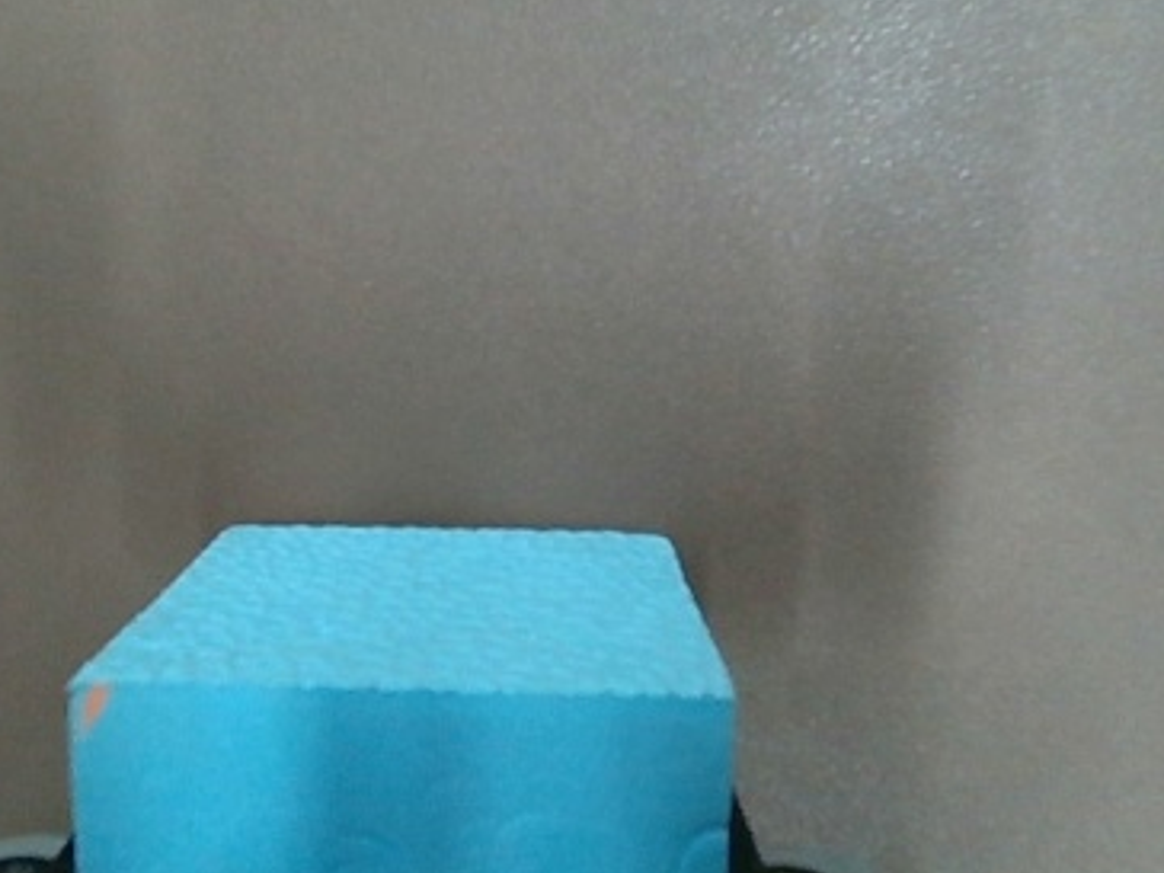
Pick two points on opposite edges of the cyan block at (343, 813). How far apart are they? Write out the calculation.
Real size ≈ 5.7 cm
Endpoints: (75, 813), (727, 813)
Size in the image = 727 - 75 = 652 px
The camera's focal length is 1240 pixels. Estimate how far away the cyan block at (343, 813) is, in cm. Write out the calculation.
Distance from the camera = focal length · real size / size in the image = 1240 · 5.7 / 652 = 10.8 cm
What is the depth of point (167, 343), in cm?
17.5
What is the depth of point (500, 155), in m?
0.167
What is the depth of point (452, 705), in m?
0.106
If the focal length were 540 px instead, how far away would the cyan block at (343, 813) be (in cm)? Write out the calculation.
Distance from the camera = focal length · real size / size in the image = 540 · 5.7 / 652 = 4.7 cm
